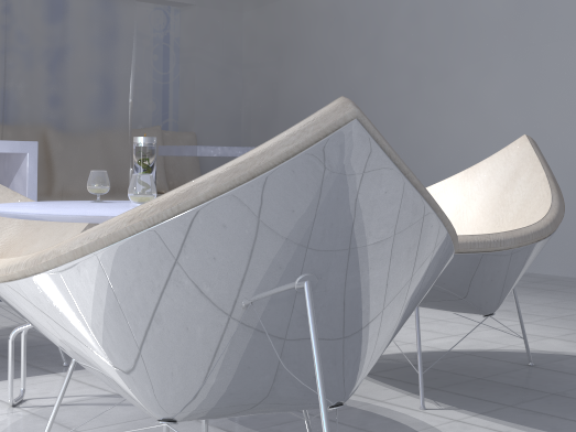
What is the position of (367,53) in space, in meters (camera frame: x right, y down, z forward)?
(0.57, -1.17, 7.01)

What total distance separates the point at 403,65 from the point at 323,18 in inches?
34.0

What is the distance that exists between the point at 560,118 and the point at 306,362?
463 centimetres

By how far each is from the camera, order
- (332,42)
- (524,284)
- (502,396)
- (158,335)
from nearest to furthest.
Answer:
(158,335), (502,396), (524,284), (332,42)

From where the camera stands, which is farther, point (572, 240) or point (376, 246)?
point (572, 240)

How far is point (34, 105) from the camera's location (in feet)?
17.8

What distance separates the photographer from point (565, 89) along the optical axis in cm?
595

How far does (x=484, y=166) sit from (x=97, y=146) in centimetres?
232

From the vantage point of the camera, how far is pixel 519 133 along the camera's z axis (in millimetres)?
6179

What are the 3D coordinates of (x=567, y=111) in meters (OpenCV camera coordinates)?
(1.66, -0.62, 5.94)

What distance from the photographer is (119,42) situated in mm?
4829

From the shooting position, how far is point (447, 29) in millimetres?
6523

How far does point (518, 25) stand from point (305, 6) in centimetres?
186

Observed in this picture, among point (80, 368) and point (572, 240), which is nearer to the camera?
point (80, 368)

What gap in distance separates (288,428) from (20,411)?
0.70 m

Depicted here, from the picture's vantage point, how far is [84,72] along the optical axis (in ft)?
16.5

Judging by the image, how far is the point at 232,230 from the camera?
1.49 metres

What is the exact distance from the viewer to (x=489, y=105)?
6321 mm

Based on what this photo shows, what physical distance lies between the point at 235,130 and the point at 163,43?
922mm

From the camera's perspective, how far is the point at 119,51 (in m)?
4.82

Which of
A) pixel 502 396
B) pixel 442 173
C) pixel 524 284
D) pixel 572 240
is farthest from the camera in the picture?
pixel 442 173

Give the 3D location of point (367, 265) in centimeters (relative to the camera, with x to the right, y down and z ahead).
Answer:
(13, 8, 164)

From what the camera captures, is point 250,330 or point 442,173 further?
point 442,173
